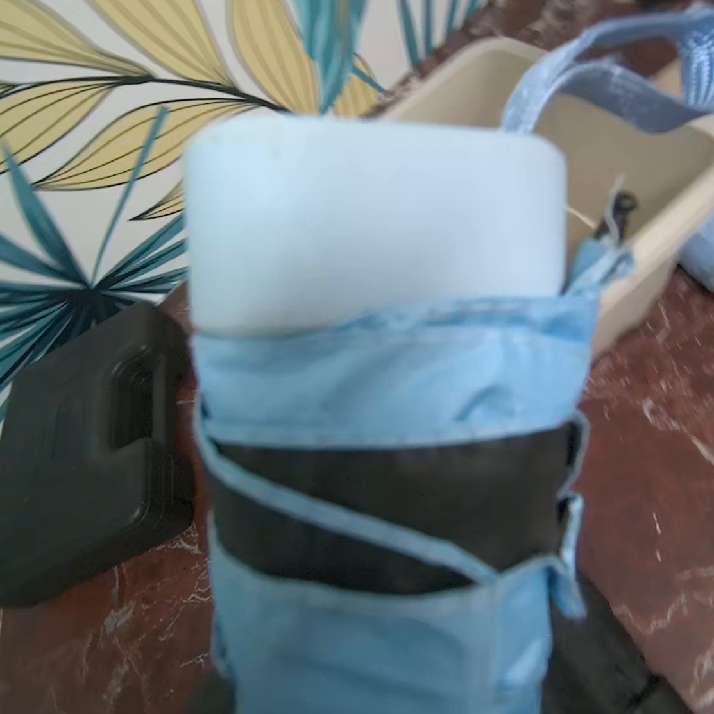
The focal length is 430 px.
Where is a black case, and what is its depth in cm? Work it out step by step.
Location: (86, 494)
Opposite edges: (79, 337), (79, 582)
Apparent span = 582 - 337 = 245 px
Physical span ≈ 22.8 cm
Depth = focal length · physical span / apparent span = 430 · 22.8 / 245 = 40.0 cm
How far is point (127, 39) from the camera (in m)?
0.437
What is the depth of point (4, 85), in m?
0.401
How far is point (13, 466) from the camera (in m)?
0.413
